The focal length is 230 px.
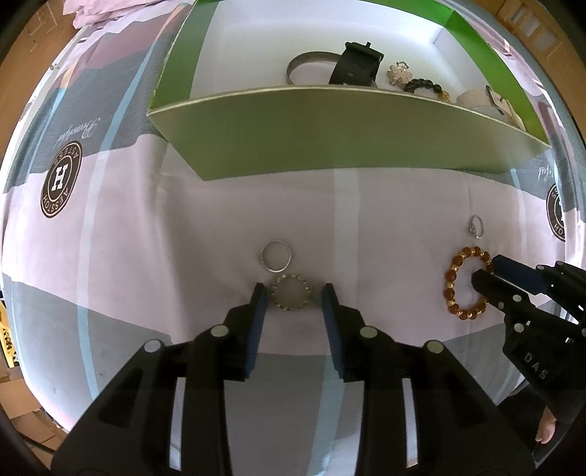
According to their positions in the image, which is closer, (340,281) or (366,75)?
(366,75)

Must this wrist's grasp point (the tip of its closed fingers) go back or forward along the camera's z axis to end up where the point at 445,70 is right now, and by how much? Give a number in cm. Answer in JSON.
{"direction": "forward", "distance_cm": 3.6}

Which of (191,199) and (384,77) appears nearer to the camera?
(191,199)

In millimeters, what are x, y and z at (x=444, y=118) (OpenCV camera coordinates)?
(72, -54, 79)

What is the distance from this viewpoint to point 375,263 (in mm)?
130

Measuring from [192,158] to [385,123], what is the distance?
9.6 cm

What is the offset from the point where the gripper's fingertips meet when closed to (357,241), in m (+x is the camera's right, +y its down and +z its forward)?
(0.039, -0.030, 0.001)

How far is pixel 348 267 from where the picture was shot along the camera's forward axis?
5.07 inches

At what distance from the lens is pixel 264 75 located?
149 millimetres

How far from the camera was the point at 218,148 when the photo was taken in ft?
0.324

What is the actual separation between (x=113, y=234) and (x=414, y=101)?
19.4 cm

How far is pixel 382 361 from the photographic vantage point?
61mm

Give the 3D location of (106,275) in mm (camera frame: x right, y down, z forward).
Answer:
(-135, 30, 120)

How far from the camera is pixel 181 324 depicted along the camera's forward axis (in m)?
0.117

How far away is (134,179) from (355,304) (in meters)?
0.169

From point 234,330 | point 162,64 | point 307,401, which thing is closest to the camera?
point 234,330

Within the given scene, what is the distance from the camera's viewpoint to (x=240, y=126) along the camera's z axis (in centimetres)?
8.4

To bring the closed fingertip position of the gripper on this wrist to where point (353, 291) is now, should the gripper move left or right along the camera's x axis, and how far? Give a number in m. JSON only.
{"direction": "right", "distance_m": 0.036}

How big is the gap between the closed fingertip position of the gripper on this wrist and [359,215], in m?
0.062

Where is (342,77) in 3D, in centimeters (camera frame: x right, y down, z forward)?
(2.6, -8.2, 9.7)

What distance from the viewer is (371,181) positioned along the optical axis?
0.138m

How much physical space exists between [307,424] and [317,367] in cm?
4.7

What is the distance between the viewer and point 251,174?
0.441ft

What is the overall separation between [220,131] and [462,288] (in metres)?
0.182

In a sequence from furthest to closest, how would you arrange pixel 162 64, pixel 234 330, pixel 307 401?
1. pixel 162 64
2. pixel 307 401
3. pixel 234 330

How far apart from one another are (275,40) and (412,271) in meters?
0.232

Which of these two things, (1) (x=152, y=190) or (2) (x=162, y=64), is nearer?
(1) (x=152, y=190)
